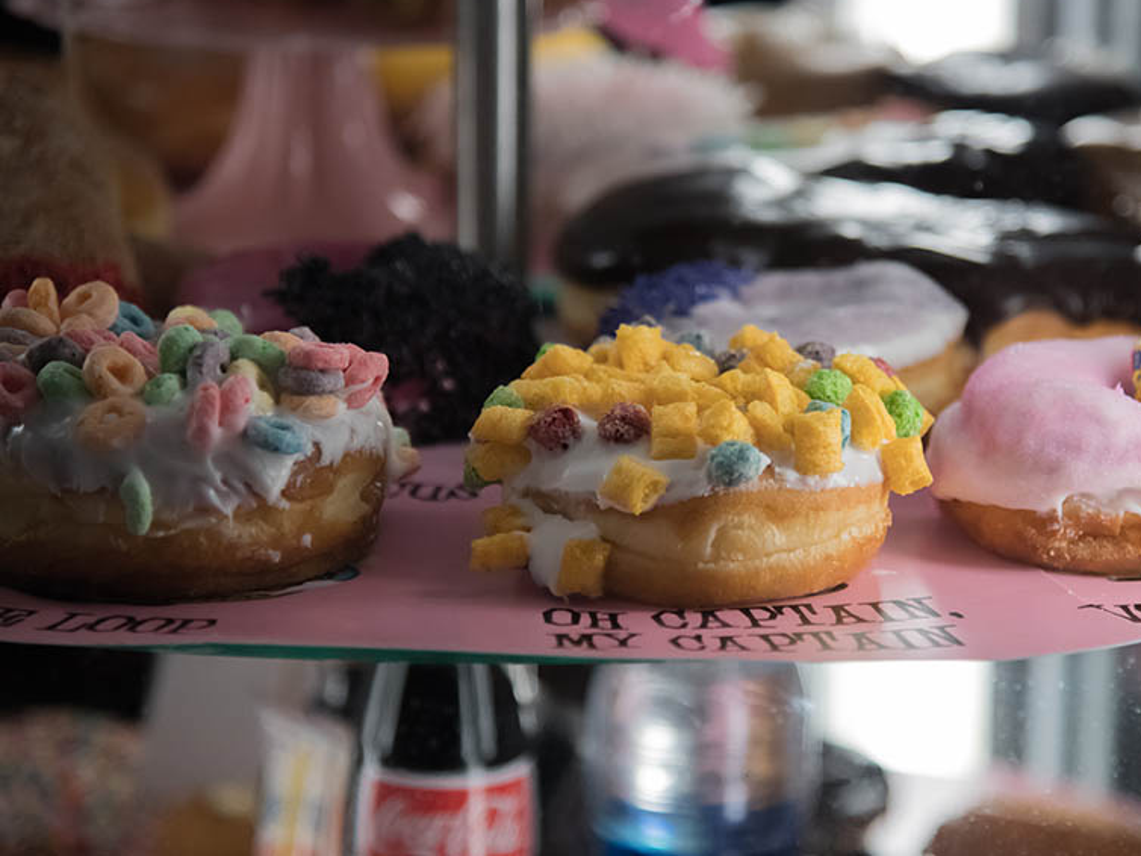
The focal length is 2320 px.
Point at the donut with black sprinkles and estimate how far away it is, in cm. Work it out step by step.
Location: (421, 325)
Edge pixels: (288, 268), (521, 368)
Size in pixels = √((521 - 288)² + (368 - 268)²) = 254 px
Physical size ≈ 6.2 cm
Distance from the camera = focal length × physical size / size in pixels = 2320 × 6.2 / 254 = 56.6 cm
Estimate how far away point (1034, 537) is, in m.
0.507
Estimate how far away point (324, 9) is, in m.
0.734
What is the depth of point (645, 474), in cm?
47.1
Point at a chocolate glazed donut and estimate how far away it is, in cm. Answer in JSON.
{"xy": [870, 227], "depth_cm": 63.2}
